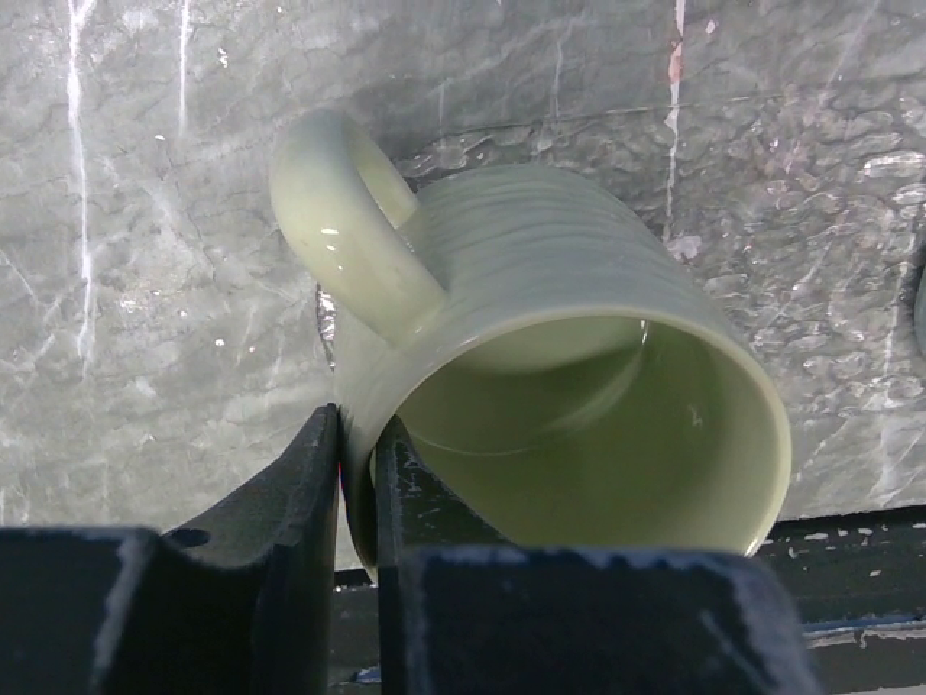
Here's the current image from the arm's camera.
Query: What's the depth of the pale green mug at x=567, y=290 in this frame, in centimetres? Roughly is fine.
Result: approximately 11 cm
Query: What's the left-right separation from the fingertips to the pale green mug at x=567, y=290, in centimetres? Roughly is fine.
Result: right: 4 cm
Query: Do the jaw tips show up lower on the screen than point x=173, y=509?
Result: no
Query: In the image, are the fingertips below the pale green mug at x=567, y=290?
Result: yes
